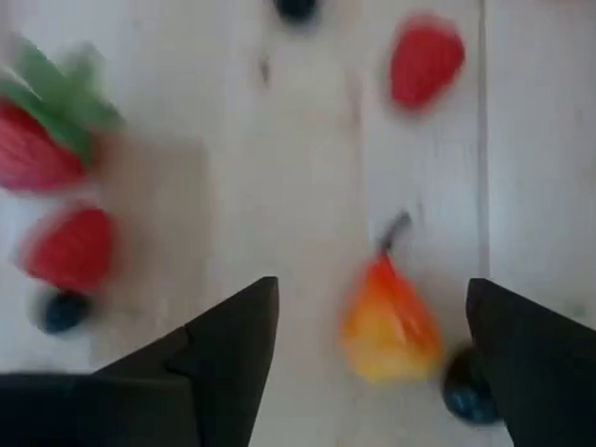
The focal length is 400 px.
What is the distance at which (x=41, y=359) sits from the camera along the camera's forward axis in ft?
0.473

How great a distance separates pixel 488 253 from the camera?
0.434 ft

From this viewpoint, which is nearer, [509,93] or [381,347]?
[381,347]

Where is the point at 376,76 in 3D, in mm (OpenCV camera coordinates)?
(28, -52, 141)

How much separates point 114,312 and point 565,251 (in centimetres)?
15.6

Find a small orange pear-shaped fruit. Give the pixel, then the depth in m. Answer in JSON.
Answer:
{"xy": [388, 328], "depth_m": 0.111}

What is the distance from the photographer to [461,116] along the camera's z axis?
13.7 centimetres

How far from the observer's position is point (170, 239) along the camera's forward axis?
0.143 m

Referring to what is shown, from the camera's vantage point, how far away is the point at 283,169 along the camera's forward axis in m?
0.141

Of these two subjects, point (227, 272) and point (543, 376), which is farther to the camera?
point (227, 272)

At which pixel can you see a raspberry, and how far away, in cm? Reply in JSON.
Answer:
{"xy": [426, 61], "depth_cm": 12.6}

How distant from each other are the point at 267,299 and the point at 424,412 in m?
0.076

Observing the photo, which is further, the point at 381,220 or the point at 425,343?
the point at 381,220

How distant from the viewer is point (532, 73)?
13.5cm

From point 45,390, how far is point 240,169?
0.111 meters

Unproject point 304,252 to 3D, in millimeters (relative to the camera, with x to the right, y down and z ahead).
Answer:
(3, 10, 138)

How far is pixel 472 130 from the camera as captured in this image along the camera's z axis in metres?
0.136

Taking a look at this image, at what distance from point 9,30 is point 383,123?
0.139 m

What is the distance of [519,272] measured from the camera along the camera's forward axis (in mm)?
131
